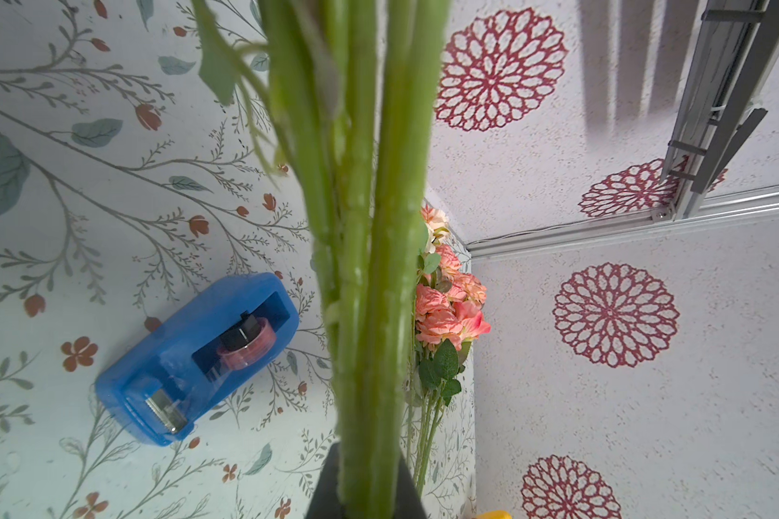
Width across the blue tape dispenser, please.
5.8 centimetres
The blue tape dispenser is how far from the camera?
20.2 centimetres
